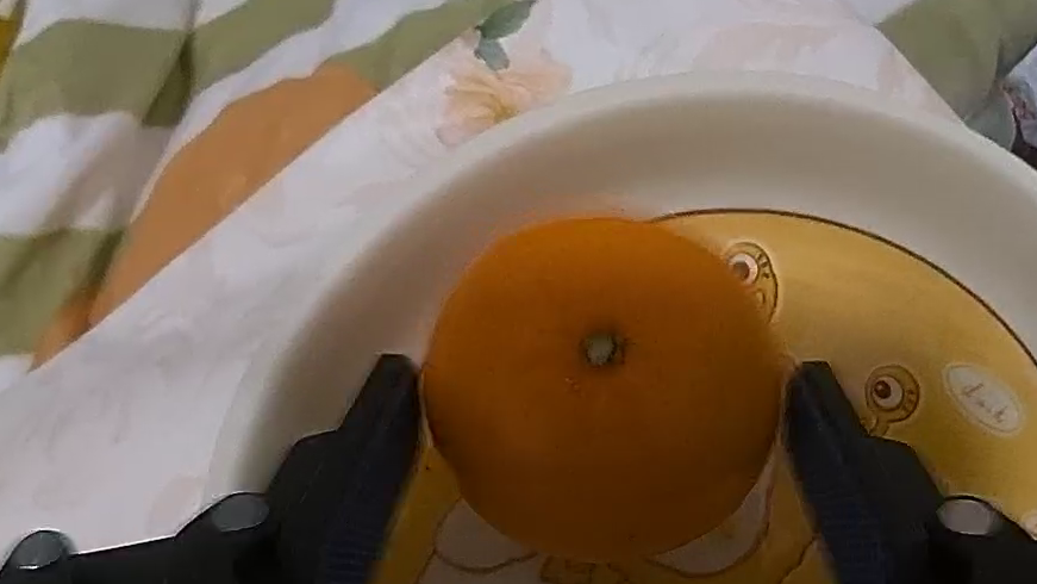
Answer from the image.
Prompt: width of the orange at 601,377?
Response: Around 5.2 cm, I'd say.

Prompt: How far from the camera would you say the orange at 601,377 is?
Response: Approximately 9.4 cm.

